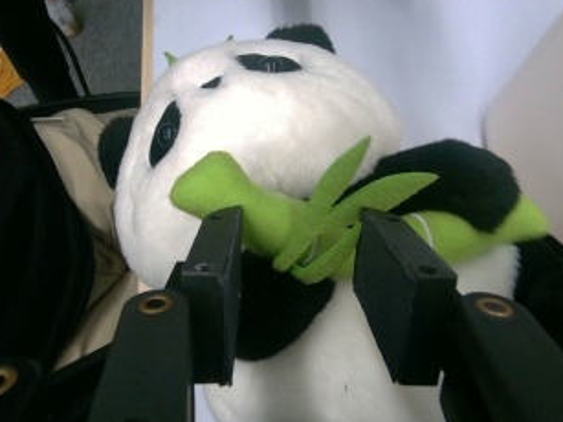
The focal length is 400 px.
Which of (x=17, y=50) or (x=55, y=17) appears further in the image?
(x=55, y=17)

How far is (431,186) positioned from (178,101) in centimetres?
9.2

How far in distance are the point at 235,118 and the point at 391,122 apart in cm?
7.2

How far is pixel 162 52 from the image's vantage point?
0.286 m

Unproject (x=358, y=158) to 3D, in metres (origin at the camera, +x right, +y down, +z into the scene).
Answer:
(0.026, -0.017, 0.135)

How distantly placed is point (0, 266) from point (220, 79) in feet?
0.772

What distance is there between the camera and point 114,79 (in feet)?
3.505

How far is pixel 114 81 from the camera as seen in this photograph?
106.7 cm

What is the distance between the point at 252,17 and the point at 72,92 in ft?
1.301

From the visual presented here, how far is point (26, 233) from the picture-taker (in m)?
0.295

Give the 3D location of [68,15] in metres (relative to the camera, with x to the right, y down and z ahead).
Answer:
(-0.580, -0.533, 1.047)

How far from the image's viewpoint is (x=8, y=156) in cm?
30.4

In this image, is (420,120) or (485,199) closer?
(485,199)

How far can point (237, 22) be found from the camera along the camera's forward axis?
0.961 ft

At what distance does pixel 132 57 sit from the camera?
1090mm

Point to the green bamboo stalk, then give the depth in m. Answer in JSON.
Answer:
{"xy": [285, 224], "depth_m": 0.104}

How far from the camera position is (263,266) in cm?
10.5

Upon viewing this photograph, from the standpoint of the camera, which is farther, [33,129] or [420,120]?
[33,129]
